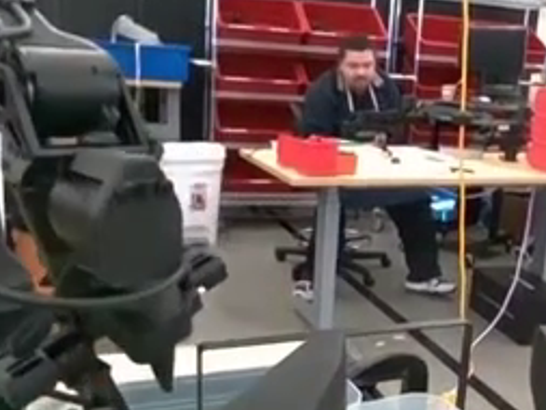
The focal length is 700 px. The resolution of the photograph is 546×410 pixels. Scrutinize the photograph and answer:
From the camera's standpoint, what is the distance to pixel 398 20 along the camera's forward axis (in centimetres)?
462.9

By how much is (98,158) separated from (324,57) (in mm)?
3933

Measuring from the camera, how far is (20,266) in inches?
25.33

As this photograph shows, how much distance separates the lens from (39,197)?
475 millimetres

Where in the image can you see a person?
(363, 119)

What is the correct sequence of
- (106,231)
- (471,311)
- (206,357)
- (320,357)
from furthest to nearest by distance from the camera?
(471,311) > (206,357) > (106,231) > (320,357)

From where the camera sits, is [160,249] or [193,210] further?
[193,210]

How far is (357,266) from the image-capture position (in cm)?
369.6

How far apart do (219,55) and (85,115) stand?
3.86m

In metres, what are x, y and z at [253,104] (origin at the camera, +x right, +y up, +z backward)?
(-0.099, 0.601, -4.286)

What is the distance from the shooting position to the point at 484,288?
10.502 feet

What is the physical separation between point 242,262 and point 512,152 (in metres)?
1.58

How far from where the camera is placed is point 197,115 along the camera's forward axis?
435.5 centimetres

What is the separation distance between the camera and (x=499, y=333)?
9.746 ft

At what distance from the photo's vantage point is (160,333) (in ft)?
1.59

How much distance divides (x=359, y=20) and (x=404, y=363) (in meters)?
3.83

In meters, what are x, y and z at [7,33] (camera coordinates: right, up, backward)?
(-0.178, 0.116, -0.507)

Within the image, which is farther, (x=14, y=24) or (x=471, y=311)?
(x=471, y=311)
